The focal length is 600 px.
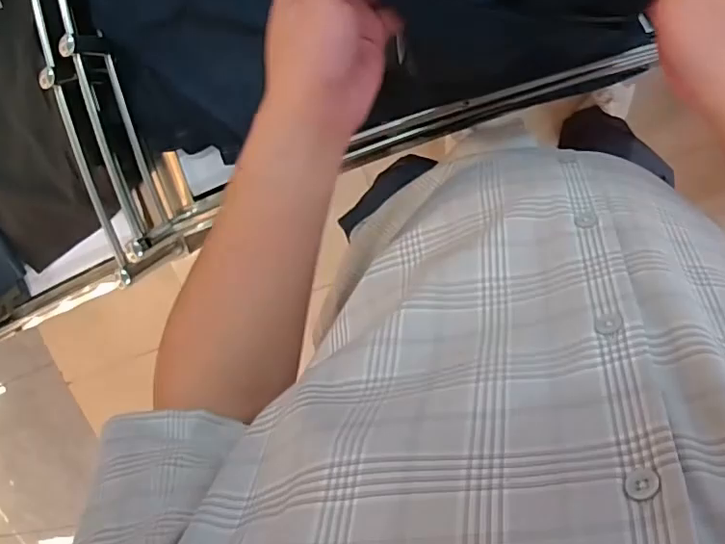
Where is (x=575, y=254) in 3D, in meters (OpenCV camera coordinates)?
(0.105, -0.008, 0.282)

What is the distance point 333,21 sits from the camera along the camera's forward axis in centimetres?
31.8

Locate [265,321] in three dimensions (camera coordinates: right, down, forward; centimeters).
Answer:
(-6.1, 3.1, 36.6)

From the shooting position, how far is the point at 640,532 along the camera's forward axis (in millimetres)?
156

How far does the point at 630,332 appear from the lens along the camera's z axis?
0.227 meters

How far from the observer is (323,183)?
363mm

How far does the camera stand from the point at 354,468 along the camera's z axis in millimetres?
210

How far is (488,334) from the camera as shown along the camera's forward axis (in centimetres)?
26.3

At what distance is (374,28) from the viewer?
371 millimetres

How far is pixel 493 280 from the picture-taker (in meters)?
0.291

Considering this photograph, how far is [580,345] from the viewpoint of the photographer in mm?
234
